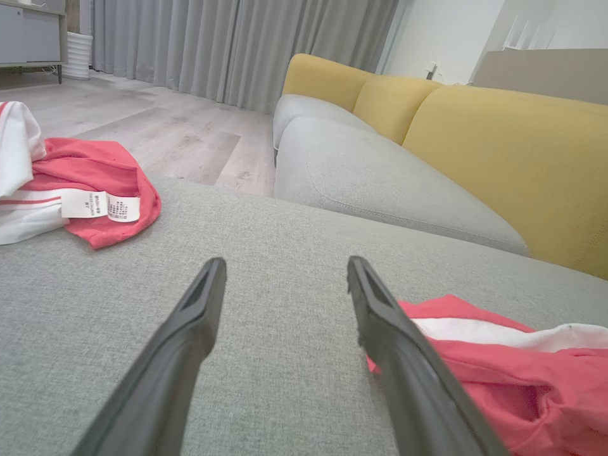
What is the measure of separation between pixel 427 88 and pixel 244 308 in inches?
68.65

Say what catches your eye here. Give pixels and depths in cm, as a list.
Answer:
- yellow backrest (544, 158): 82.0 cm

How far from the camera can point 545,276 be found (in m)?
0.449

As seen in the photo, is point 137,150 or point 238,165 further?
point 238,165

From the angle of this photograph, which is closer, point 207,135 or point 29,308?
point 29,308

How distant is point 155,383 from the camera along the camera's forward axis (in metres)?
0.059

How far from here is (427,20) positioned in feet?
8.015

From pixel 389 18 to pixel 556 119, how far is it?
10.162 ft

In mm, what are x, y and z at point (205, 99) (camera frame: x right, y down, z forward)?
(-1073, -1408, 3376)

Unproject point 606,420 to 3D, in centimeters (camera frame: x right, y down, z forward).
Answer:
(14.7, 9.3, 14.5)

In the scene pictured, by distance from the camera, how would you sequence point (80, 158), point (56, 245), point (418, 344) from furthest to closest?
point (80, 158) → point (56, 245) → point (418, 344)

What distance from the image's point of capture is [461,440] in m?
0.053

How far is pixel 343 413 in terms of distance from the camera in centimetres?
17.6

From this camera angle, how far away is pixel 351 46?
3.371m

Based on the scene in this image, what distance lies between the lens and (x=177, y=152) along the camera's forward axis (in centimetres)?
162.3

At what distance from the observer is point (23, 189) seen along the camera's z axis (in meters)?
0.234

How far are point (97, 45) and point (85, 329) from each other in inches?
160.19

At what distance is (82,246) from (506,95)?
51.07 inches
